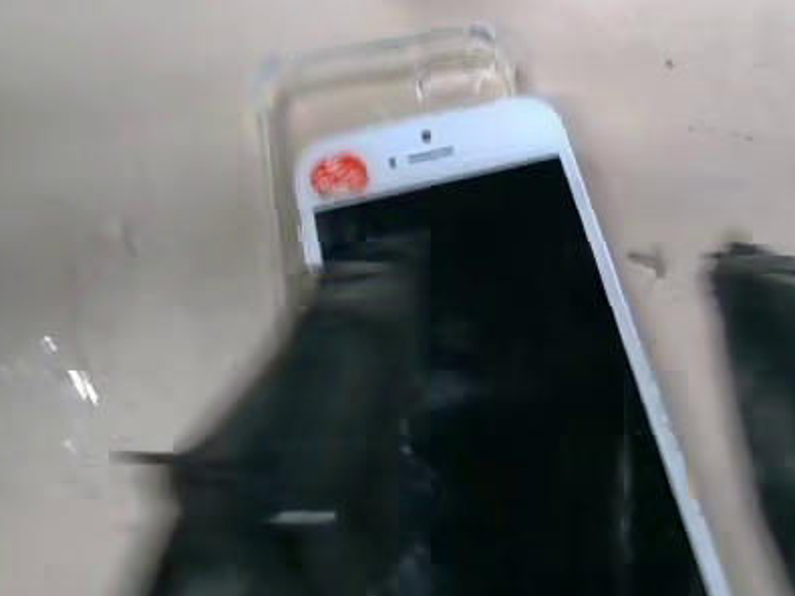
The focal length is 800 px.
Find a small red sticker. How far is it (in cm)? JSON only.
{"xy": [341, 174], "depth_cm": 16.0}
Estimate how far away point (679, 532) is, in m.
0.127
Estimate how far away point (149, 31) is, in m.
0.182
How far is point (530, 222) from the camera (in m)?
0.155
